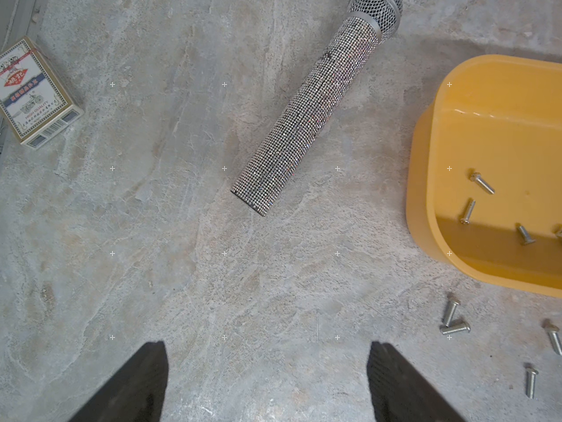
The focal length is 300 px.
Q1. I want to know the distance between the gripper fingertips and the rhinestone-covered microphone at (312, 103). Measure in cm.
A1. 19.7

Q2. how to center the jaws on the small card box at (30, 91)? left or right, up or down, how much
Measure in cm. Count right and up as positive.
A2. -22.4, +3.3

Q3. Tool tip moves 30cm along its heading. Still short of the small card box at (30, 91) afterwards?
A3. No.

